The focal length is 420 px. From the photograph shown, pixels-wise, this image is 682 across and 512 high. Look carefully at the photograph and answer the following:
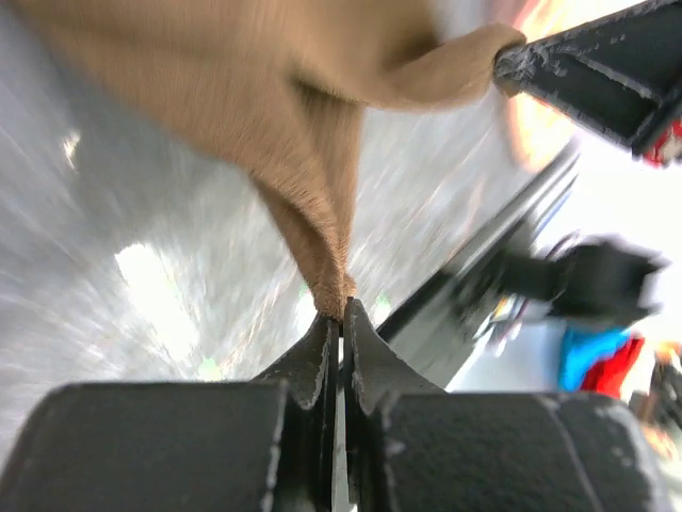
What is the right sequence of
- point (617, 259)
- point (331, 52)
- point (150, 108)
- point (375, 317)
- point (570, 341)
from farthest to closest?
point (570, 341), point (617, 259), point (375, 317), point (331, 52), point (150, 108)

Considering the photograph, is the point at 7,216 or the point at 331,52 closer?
the point at 7,216

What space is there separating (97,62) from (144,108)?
0.95 inches

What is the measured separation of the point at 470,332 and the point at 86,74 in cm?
43.2

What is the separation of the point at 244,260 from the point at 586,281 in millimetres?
333

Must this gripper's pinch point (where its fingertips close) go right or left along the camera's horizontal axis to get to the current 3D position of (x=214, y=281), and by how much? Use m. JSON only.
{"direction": "left", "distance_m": 0.074}

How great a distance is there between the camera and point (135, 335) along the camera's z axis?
0.210 metres

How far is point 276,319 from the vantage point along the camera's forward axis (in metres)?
0.276

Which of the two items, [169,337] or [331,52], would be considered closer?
[169,337]

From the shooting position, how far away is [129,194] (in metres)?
0.199

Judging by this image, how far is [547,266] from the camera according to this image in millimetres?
450

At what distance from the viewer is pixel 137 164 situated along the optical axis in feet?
0.656

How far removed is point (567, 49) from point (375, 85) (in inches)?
4.72

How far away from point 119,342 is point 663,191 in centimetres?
71.7

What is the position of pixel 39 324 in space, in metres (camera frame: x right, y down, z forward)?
(-0.133, 0.029, 0.179)

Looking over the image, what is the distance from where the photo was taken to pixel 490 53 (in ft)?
0.803

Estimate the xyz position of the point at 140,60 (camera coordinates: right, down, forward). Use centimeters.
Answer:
(-8.7, -8.3, 17.4)

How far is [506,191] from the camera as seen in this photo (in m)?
0.519

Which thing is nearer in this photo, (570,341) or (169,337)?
(169,337)

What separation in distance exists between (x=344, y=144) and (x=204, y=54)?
119 mm

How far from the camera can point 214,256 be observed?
0.777 feet

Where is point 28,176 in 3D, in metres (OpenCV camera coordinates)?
(-0.131, -0.033, 0.170)

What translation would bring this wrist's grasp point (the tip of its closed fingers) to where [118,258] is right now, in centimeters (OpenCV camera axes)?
(-10.8, -1.8, 5.0)

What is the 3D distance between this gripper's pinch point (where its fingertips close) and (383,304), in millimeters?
214

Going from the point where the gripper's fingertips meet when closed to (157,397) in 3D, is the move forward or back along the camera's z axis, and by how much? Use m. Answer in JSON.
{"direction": "back", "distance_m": 0.116}

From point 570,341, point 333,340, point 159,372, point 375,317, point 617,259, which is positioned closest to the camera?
point 333,340

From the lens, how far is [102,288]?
0.643 ft
